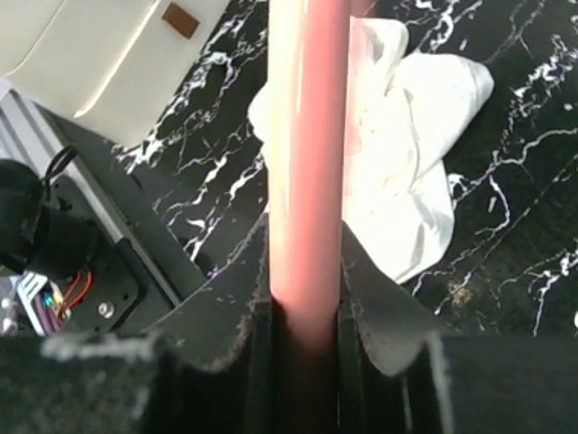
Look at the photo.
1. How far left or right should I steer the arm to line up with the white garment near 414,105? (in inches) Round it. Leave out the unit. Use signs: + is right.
3
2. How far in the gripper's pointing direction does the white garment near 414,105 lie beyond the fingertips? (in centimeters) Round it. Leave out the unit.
24
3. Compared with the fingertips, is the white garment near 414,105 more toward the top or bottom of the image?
top
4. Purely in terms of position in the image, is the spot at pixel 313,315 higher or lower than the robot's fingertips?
lower
